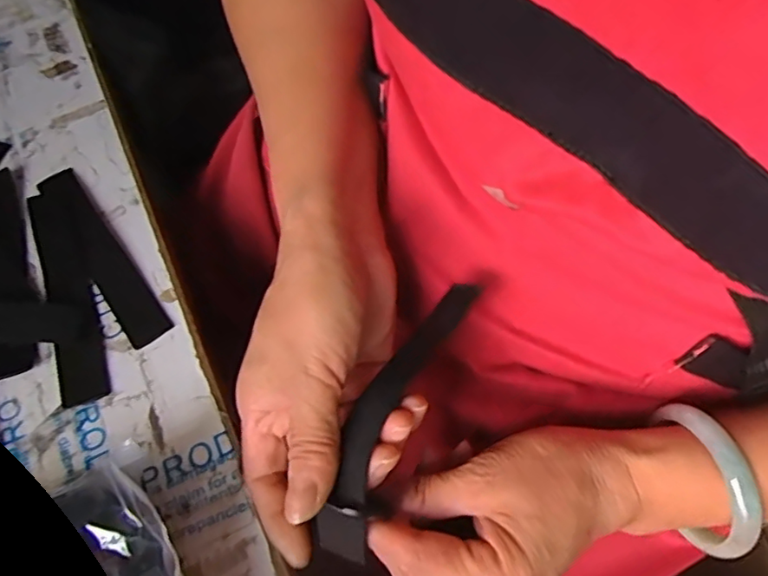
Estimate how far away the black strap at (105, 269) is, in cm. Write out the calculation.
Edges: (51, 176), (156, 339)
True size ≈ 11.7 cm
Size in pixels = √((156 - 51)² + (339 - 176)²) = 194 px
Focal length ≈ 570 px
Depth = focal length · true size / size in pixels = 570 · 11.7 / 194 = 34.4 cm
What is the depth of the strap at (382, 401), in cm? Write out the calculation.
Edges: (455, 283), (339, 558)
True size ≈ 13.3 cm
Size in pixels = √((455 - 339)² + (558 - 283)²) = 298 px
Depth = focal length · true size / size in pixels = 570 · 13.3 / 298 = 25.4 cm
